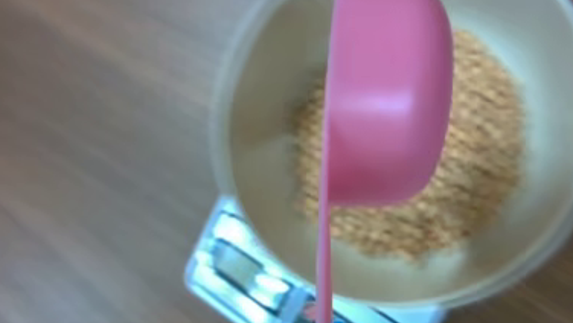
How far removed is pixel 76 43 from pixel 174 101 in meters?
0.12

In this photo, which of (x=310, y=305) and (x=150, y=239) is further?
(x=150, y=239)

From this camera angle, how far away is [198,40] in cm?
38.5

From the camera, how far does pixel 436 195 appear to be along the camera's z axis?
0.25 metres

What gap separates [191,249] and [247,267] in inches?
2.30

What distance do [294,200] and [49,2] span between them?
322 mm

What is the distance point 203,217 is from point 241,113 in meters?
0.12

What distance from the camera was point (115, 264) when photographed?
1.245 ft

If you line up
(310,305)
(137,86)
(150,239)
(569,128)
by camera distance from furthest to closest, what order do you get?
(137,86), (150,239), (310,305), (569,128)

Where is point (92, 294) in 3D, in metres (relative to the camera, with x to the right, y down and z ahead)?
(-0.147, 0.102, 0.383)

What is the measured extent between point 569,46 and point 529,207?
0.07m

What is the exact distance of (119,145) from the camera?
0.40 meters

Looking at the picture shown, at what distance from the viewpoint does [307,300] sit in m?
0.30

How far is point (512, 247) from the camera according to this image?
0.662ft

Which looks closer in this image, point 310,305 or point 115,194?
point 310,305

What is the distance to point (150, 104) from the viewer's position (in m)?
0.39

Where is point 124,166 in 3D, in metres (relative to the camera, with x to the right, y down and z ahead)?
(-0.124, 0.004, 0.391)

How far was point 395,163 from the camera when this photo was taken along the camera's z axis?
106 mm

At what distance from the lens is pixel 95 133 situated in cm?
40.8

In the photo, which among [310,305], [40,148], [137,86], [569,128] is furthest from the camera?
[40,148]

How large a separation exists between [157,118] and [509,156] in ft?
0.84

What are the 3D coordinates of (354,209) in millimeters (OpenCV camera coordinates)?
(36, 26, 261)

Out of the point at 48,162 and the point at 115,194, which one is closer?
the point at 115,194
